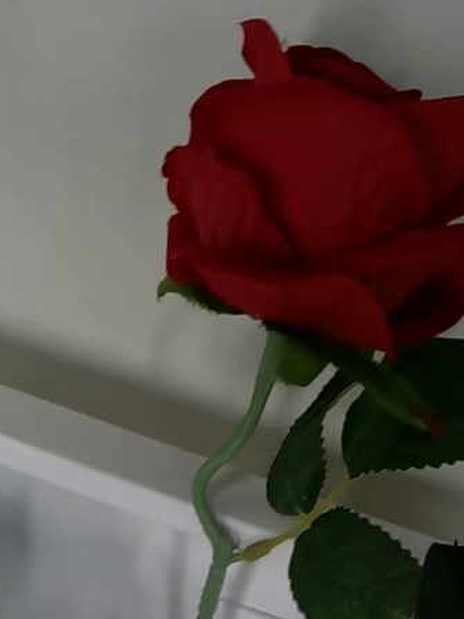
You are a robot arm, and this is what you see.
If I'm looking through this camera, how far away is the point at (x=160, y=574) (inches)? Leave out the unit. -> 9.2
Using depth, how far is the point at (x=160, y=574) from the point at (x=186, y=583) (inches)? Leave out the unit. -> 0.5
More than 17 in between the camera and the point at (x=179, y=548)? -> No.
